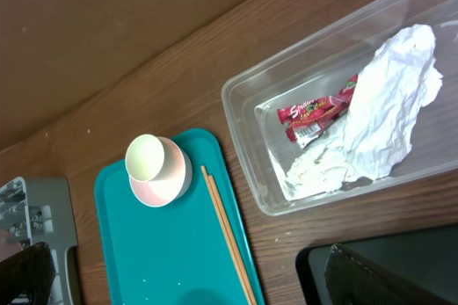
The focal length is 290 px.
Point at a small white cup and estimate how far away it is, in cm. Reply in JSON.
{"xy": [149, 158], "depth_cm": 45.6}
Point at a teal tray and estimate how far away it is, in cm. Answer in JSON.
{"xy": [171, 274], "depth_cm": 50.6}
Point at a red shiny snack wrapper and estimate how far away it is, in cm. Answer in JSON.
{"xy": [308, 117], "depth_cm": 37.9}
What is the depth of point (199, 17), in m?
0.516
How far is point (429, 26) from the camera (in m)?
0.356
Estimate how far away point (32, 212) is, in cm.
59.0
